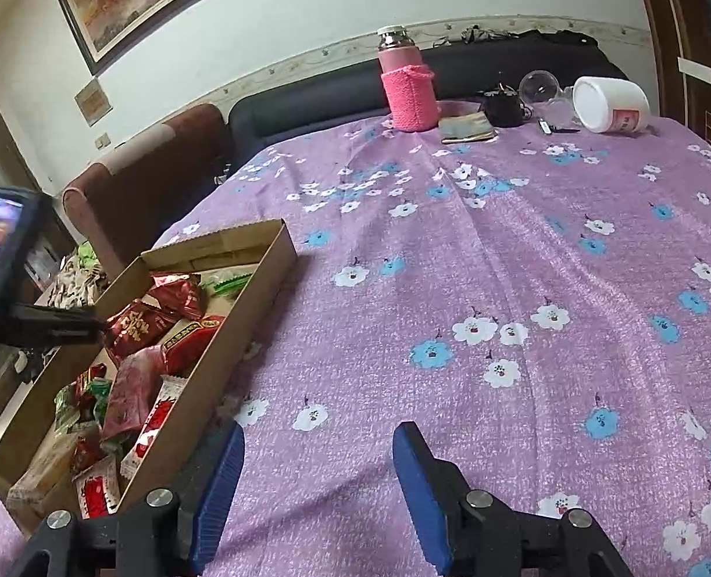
Give the depth of the spot at (x=597, y=174) relative to the camera. A rough figure will do.
32 centimeters.
What's nearer the camera in this picture, the spot at (x=32, y=180) or the spot at (x=335, y=235)?
The spot at (x=335, y=235).
Find the distance between the spot at (x=237, y=552) and the camera. A rough figure will do.
13 centimeters.
In this picture, how far from the camera is the spot at (x=435, y=512)? A rough figure will do.
7 centimeters.
Order the spot at (x=68, y=162) and the spot at (x=188, y=131) by distance to the camera: which is closest?
The spot at (x=188, y=131).
How far from the spot at (x=188, y=131) is the spot at (x=435, y=512)? A rough figure will do.
186 centimeters.
The spot at (x=597, y=174) is how far from the spot at (x=237, y=552)? A rough figure will do.
46 centimeters.
